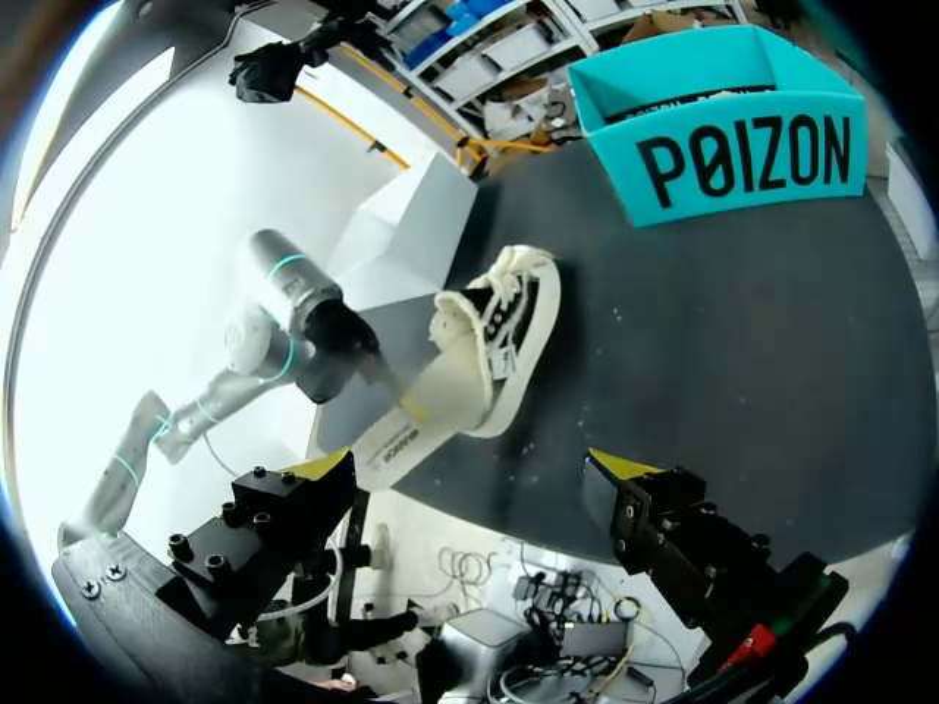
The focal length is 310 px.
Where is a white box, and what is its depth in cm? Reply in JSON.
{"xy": [458, 81], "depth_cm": 161.1}
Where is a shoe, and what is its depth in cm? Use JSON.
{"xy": [506, 307], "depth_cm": 35.5}
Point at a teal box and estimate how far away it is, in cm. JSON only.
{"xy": [706, 167], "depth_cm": 21.8}
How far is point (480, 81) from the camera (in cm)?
159.7
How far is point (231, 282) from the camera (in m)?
1.200
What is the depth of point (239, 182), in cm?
117.1
